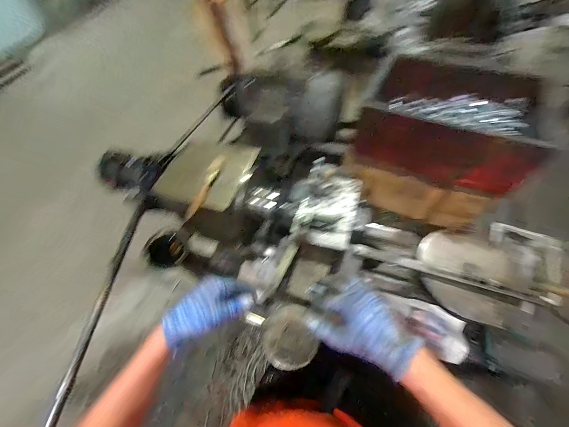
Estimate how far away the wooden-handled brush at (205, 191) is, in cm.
46.1
